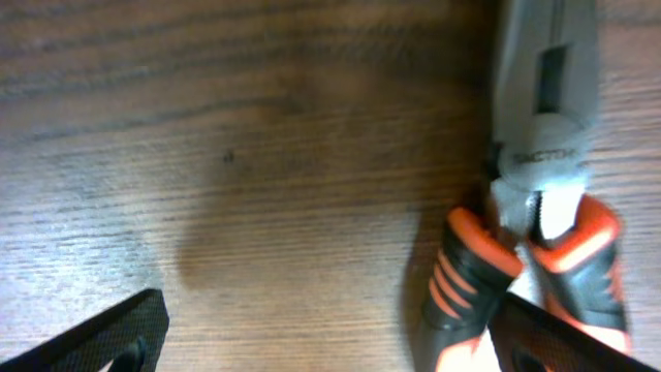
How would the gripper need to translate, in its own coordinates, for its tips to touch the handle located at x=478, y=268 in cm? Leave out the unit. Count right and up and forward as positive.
(+3, +2, -1)
